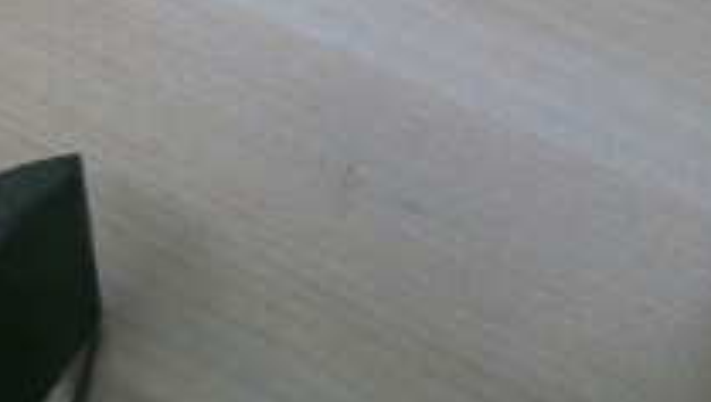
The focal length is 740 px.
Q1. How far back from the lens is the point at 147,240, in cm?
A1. The point at 147,240 sits about 10.7 cm away.

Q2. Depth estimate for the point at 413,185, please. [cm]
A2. Roughly 10.8 cm.

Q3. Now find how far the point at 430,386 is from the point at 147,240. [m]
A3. About 0.044 m, straight-line.

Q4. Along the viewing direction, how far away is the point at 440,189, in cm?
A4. Depth: 10.8 cm.

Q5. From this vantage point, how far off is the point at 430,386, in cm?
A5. Close to 9.8 cm.

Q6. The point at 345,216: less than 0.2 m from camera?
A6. Yes.

